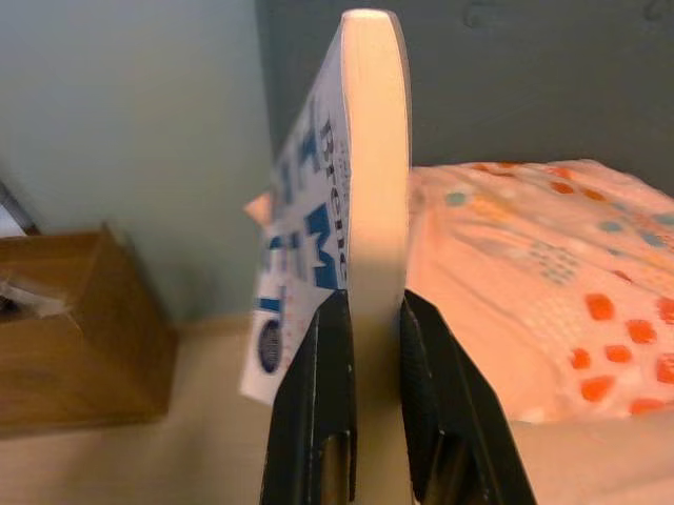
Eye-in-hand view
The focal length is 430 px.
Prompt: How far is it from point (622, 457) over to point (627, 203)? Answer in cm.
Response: 29.8

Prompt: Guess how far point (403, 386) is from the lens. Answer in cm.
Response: 8.6

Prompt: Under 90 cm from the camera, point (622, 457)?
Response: yep

